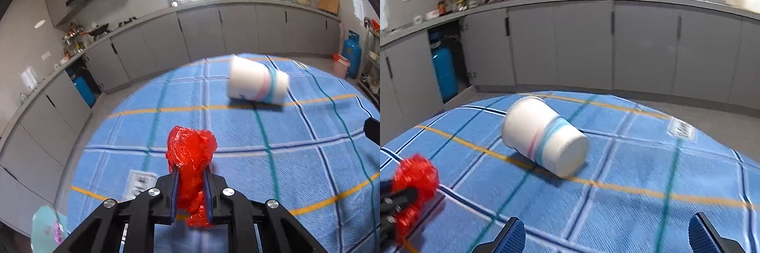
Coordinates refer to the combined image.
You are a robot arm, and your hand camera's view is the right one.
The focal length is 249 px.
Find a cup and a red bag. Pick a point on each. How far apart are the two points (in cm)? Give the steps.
Cup: pixel (546, 142), depth: about 24.1 cm
Red bag: pixel (417, 179), depth: about 18.8 cm
Difference in the image plane: about 12.6 cm
Depth difference = 24.1 - 18.8 = 5.3 cm
Straight-line distance = sqrt(difference in the image plane^2 + depth difference^2) = sqrt(12.6^2 + 5.3^2) = 13.7 cm
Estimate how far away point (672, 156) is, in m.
0.279
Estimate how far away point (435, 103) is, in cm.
153.4
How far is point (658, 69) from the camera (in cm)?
162.0
